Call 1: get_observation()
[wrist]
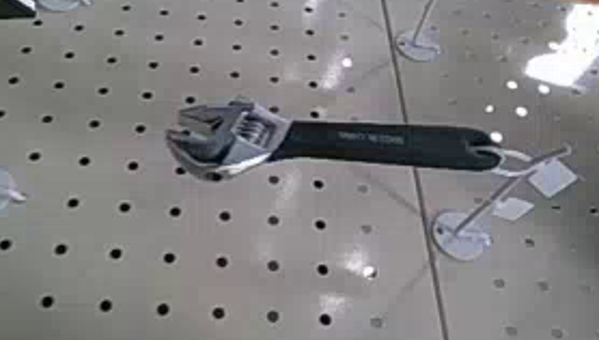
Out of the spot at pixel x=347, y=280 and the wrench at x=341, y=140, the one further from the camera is the spot at pixel x=347, y=280.
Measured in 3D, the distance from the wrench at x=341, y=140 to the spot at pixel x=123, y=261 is 13.3 centimeters.
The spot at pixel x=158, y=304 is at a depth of 23.4 centimeters.
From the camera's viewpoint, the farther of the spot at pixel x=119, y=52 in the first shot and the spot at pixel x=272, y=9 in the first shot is the spot at pixel x=272, y=9 in the first shot.
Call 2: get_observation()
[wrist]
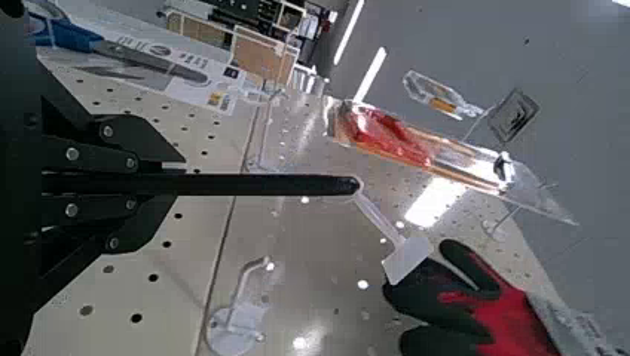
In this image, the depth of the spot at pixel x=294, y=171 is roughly 36.3 centimeters.
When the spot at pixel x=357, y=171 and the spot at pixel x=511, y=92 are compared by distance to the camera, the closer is the spot at pixel x=357, y=171.
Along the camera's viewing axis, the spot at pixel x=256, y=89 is 28.8 centimeters out.
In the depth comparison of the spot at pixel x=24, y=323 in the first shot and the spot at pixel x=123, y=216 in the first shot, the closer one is the spot at pixel x=24, y=323 in the first shot.
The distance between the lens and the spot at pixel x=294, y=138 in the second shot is 40.9 centimeters.
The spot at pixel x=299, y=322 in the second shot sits 24.2 centimeters from the camera.
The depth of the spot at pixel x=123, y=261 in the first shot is 24.2 centimeters.
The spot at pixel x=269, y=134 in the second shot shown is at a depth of 39.5 centimeters.
